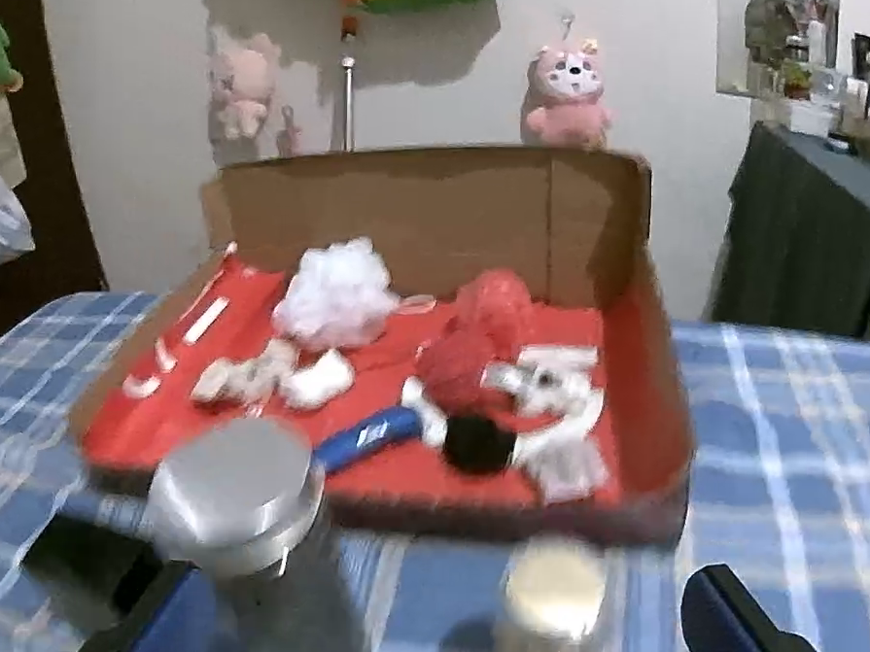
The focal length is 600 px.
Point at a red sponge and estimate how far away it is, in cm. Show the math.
Location: (495, 305)
Edges: (469, 282), (527, 336)
Apparent size = sqrt((527 - 469)^2 + (336 - 282)^2) = 79 px
True size: about 5.8 cm
Depth = focal length * true size / apparent size = 600 * 5.8 / 79 = 44.1 cm
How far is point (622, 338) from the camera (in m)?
0.438
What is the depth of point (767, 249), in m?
1.053
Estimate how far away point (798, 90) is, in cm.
100.5
